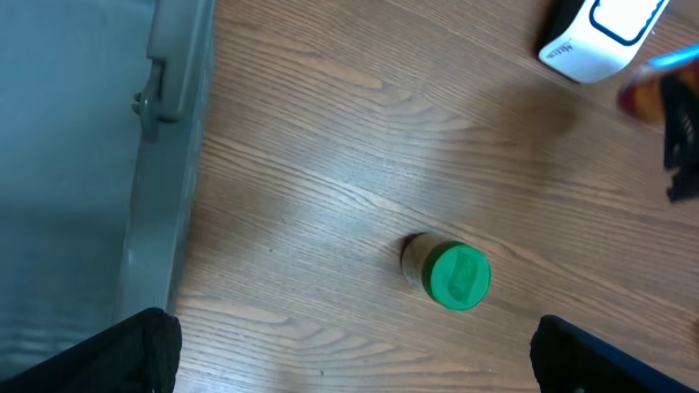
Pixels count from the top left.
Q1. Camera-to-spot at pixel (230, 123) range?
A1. Somewhere near 394 millimeters.

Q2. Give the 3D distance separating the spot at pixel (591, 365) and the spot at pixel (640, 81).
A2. Straight line: 382 millimeters.

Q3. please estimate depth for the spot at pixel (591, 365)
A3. It's about 72 millimeters away.

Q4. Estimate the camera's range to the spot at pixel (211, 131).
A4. Roughly 390 millimeters.

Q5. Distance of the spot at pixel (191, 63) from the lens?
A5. 123 millimeters, roughly.

